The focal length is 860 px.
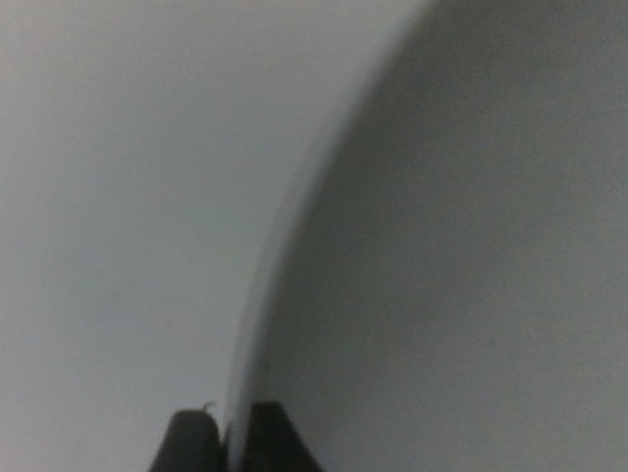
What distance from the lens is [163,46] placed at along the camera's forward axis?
0.242 meters

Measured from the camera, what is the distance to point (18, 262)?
0.233 m

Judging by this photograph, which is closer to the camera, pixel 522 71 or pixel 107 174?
pixel 522 71

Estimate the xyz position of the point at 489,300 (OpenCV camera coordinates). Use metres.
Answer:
(0.032, 0.012, 0.162)

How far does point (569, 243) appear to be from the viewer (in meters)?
0.166

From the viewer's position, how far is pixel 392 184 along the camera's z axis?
0.155 m

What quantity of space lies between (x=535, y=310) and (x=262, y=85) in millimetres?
115

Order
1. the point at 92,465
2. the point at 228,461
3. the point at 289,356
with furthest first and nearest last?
the point at 92,465, the point at 289,356, the point at 228,461

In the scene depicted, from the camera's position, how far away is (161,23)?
24.1 cm

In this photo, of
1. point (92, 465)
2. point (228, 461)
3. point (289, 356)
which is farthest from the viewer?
point (92, 465)

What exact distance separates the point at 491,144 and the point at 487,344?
0.036m

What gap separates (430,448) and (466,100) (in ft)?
0.207

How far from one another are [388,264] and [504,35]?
0.149ft

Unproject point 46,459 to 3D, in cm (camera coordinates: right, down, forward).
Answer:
(-7.5, 6.3, 23.5)

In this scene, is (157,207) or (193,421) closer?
(193,421)

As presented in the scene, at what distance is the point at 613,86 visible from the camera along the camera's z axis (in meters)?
0.166

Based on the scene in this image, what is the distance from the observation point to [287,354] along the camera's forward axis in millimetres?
152

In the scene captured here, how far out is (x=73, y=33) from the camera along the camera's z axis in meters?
0.236

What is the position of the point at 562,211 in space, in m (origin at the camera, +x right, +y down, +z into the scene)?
(0.045, -0.004, 0.165)

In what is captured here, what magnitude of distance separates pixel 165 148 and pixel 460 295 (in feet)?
0.368

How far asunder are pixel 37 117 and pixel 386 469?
13.9 cm

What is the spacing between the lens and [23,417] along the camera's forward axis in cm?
23.3

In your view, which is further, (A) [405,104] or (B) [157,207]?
(B) [157,207]
